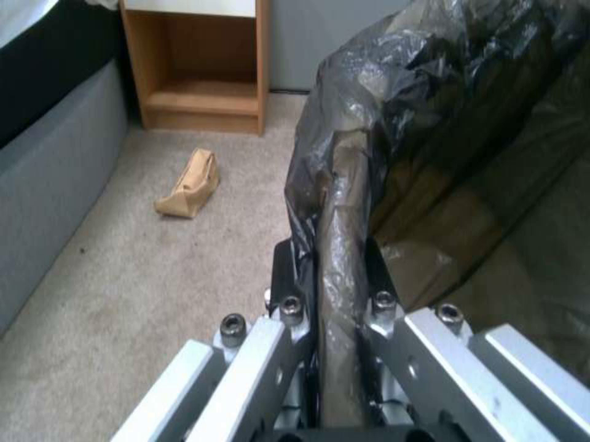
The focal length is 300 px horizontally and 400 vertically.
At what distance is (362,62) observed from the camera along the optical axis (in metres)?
0.147

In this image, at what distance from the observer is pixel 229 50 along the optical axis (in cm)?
117.1

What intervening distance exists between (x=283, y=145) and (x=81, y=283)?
602mm

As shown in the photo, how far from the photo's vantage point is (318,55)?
118.5 cm

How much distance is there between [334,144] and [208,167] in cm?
69.6

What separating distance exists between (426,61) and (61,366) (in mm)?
573

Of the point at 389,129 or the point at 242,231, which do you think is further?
the point at 242,231

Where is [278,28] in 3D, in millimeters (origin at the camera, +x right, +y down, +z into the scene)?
(-68, -554, 1141)

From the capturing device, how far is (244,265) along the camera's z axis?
63.0 cm

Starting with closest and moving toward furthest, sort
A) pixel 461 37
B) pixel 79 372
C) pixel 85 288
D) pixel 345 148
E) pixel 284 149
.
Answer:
pixel 345 148, pixel 461 37, pixel 79 372, pixel 85 288, pixel 284 149

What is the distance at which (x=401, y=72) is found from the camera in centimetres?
14.4

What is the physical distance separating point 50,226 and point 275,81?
0.888m

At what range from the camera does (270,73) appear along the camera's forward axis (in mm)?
1233

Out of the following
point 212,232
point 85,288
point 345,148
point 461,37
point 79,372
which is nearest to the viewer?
point 345,148

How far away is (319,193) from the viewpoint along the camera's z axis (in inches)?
5.18

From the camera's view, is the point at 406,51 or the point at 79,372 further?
the point at 79,372

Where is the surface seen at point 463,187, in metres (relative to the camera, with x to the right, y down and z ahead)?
(0.116, -0.020, 0.212)

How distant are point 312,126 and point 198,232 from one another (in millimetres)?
588

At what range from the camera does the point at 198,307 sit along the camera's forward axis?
55.5cm

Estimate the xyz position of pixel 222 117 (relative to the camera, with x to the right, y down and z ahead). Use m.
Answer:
(-0.241, -0.265, 0.995)

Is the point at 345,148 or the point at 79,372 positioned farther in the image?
the point at 79,372

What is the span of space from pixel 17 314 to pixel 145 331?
0.219 metres

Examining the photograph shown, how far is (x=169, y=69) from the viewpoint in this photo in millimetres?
1144
